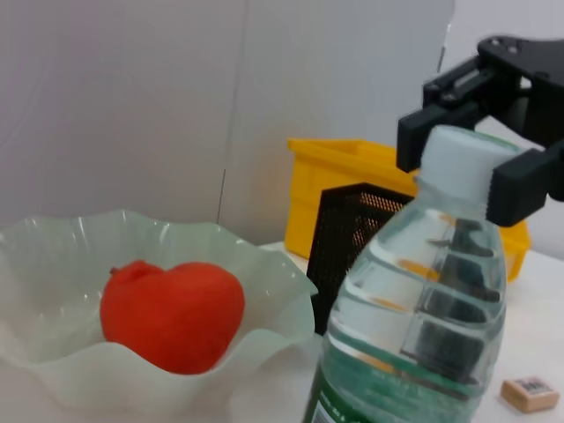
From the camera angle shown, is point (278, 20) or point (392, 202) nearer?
point (392, 202)

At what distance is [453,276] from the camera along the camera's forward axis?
18.9cm

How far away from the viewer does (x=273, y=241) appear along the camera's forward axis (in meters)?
0.666

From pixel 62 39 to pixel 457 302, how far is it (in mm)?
354

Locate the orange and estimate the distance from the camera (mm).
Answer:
[171, 312], 290 mm

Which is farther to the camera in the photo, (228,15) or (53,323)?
(228,15)

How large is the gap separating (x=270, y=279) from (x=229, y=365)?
142 mm

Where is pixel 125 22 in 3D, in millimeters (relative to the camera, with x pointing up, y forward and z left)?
(155, 439, 122)

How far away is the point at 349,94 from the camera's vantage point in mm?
684

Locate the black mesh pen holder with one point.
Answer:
(352, 233)

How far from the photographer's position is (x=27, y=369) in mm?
237

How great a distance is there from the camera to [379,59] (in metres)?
0.706

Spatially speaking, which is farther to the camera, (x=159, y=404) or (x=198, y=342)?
(x=198, y=342)

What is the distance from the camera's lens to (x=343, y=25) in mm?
633

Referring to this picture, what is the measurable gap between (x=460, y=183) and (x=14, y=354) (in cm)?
20.9

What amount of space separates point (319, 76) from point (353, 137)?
0.120m

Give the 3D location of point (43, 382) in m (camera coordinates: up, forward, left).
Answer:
(-0.078, 0.252, 0.108)

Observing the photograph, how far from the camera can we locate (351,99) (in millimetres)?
690

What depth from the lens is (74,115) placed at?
43.3 centimetres
